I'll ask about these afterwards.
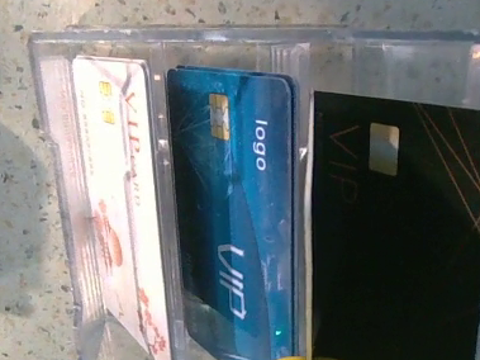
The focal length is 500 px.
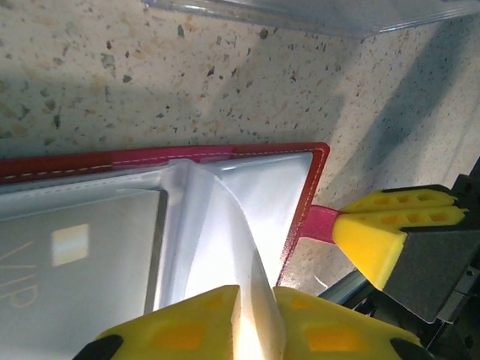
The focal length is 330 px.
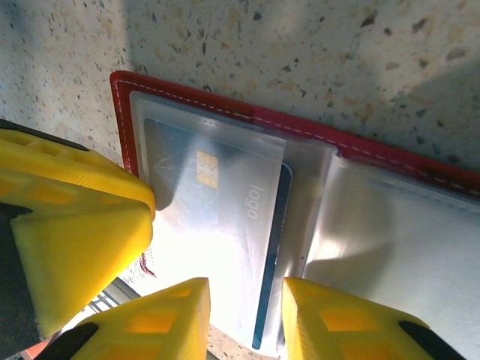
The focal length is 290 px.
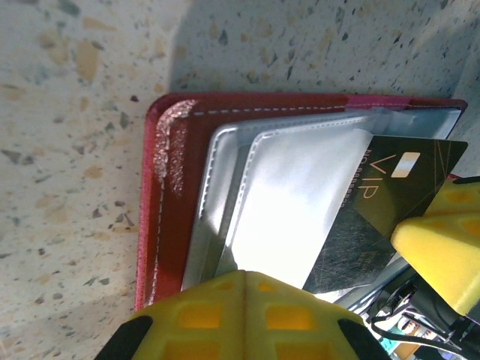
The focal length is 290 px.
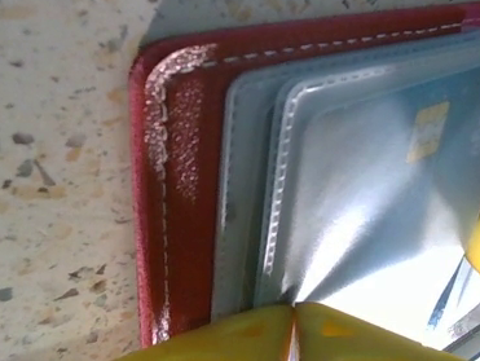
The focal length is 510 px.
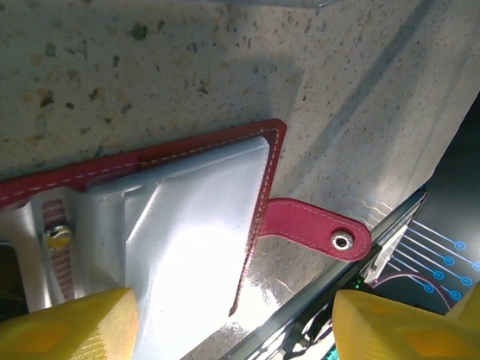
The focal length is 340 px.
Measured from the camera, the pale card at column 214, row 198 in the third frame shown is 3.8 inches away.
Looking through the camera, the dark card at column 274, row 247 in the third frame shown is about 3.6 inches away.
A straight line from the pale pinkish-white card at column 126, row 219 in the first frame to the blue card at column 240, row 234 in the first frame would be 1.5 inches long.
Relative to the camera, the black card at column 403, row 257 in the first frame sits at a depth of 3.7 inches.
